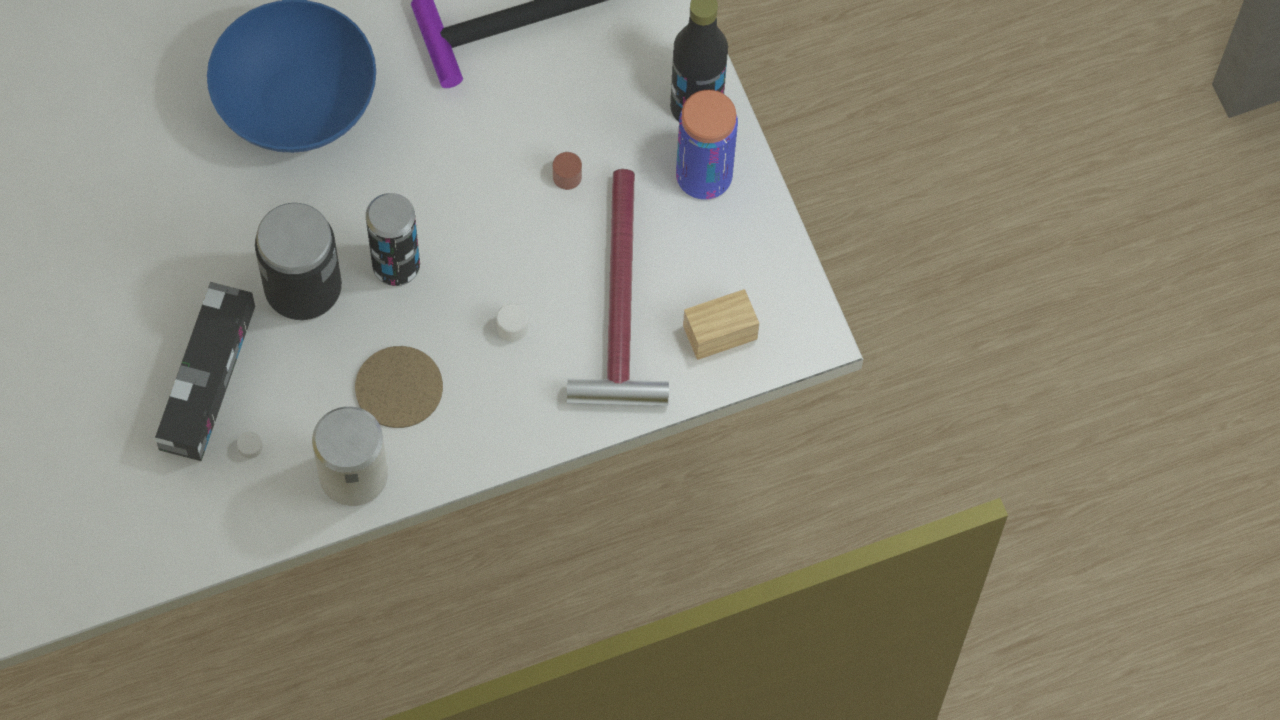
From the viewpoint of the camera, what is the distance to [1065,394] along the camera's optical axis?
4.557 metres

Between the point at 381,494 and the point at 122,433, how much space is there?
0.950 feet

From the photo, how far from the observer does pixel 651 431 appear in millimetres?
3559

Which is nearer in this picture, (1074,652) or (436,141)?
(436,141)

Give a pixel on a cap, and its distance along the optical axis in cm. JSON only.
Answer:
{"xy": [249, 445], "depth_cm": 353.0}

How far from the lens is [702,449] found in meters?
4.516

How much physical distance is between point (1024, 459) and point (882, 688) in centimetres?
90.9

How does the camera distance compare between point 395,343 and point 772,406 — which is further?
point 772,406

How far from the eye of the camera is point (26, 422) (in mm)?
3550

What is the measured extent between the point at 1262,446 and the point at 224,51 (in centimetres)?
164.0

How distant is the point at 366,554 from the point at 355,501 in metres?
0.955

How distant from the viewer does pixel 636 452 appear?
4.512 metres

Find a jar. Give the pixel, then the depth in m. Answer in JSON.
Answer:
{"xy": [706, 144], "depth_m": 3.544}

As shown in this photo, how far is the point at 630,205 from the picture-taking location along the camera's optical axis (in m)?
3.640

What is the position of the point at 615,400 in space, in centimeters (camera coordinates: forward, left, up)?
(355.1, 2.6, -4.4)

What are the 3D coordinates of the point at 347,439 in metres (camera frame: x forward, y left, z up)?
(3.431, 0.305, -0.083)

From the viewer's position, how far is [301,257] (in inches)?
137.24

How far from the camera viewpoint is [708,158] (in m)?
3.568

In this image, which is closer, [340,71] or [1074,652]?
[340,71]
